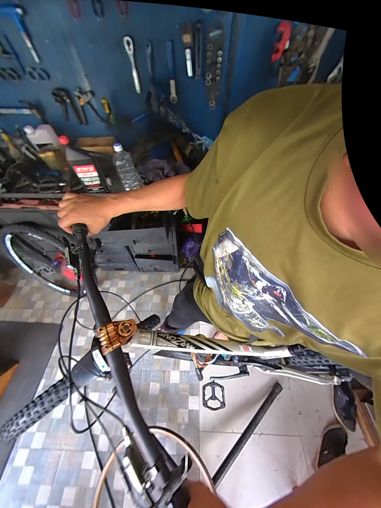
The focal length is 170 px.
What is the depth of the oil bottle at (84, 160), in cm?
77.6
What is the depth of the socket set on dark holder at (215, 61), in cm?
75.8
